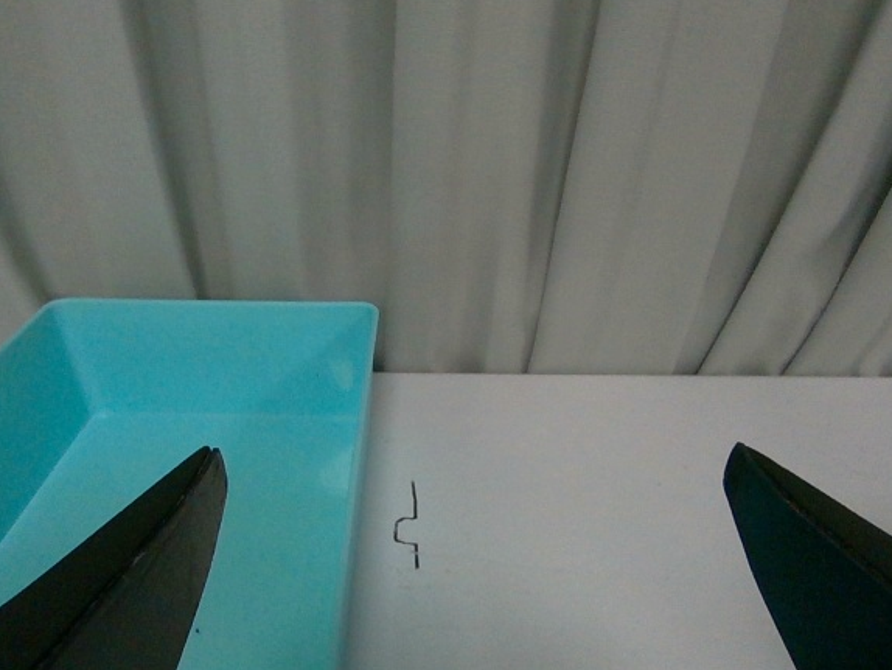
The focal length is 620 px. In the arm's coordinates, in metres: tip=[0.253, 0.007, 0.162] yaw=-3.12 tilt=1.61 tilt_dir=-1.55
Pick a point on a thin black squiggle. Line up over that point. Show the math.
Thin black squiggle: at (415, 504)
Spot straight below the gripper: below the picture
Gap right in the picture ≈ 0.002 m
Gap up in the picture ≈ 0.239 m
Picture right, in the arm's axes = (cos(yaw), sin(yaw)) = (cos(-3.12), sin(-3.12)) = (-1.000, -0.022)
Picture up, in the arm's axes = (-sin(yaw), cos(yaw)) = (0.022, -1.000)
Move = gap right × picture right + gap up × picture up = 0.002 × (-1.000, -0.022) + 0.239 × (0.022, -1.000) = (0.003, -0.239) m
Target = tip + move = (0.253, 0.007) + (0.003, -0.239) = (0.256, -0.232) m
Length of the move = √(0.003² + (-0.239)²) = 0.239 m
Already lined up (within 0.02 m)? 0.239 ≥ 0.02, so no
